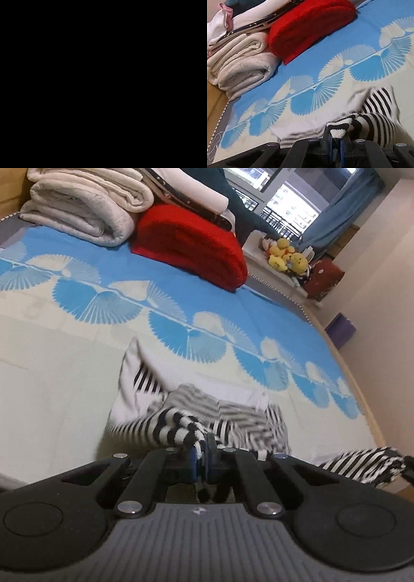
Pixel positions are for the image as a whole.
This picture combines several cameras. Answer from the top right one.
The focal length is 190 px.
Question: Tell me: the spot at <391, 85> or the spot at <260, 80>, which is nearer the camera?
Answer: The spot at <391, 85> is in front.

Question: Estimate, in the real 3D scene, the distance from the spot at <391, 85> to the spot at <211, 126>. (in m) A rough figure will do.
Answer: About 1.25 meters, straight-line.

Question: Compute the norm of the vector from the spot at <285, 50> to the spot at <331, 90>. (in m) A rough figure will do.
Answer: Around 0.59 meters, point to point.

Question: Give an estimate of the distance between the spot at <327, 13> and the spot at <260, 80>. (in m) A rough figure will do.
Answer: I get 0.62 meters.

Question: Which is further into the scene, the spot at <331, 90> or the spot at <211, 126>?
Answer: It would be the spot at <211, 126>.

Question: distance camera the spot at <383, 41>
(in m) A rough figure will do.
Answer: Maybe 0.70 meters.

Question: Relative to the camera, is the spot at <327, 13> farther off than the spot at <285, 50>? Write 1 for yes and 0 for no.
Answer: 0

